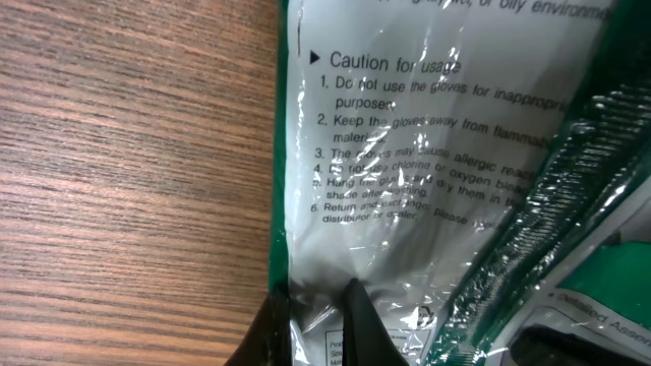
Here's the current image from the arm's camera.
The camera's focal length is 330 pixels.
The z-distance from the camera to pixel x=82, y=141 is 7.0cm.
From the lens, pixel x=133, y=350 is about 10.3cm away.
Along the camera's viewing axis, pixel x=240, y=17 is 6.3cm out.
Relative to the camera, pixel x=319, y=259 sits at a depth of 8.5cm.
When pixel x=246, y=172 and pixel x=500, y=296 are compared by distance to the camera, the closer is pixel x=246, y=172.
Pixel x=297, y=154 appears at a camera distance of 7.2cm.
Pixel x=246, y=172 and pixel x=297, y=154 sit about 1.5cm from each other.
